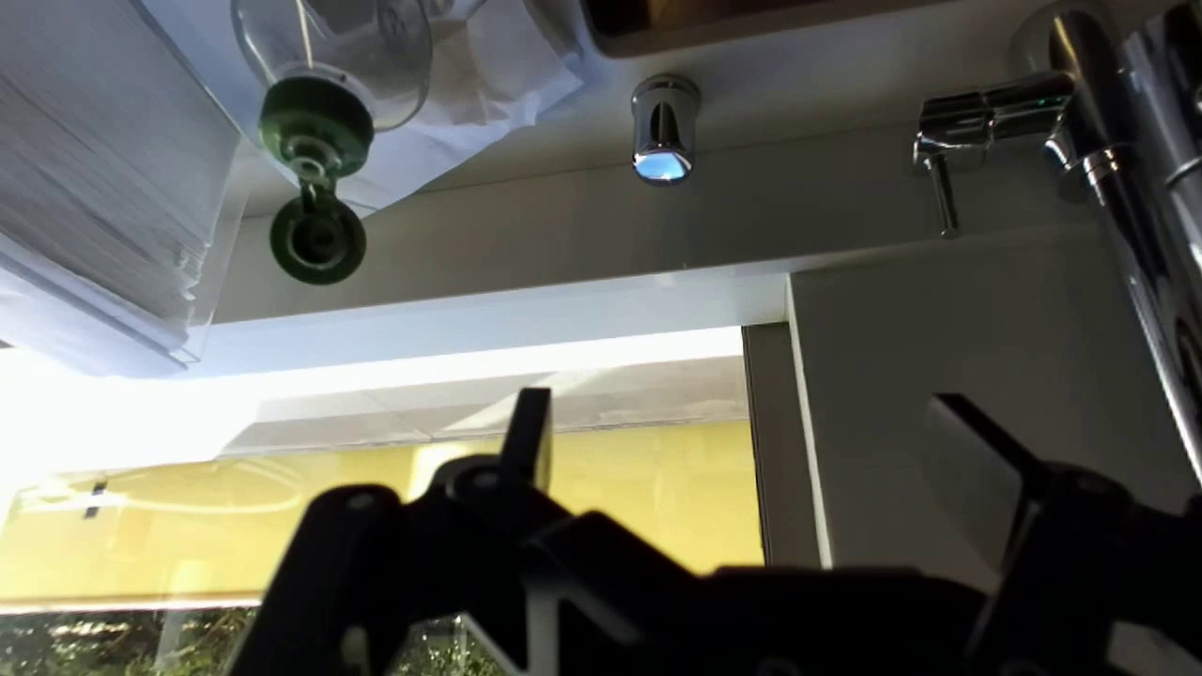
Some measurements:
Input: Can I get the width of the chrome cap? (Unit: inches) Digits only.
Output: 1.6
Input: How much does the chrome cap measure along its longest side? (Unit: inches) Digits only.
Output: 2.8
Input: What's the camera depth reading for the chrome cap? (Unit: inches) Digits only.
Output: 17.3
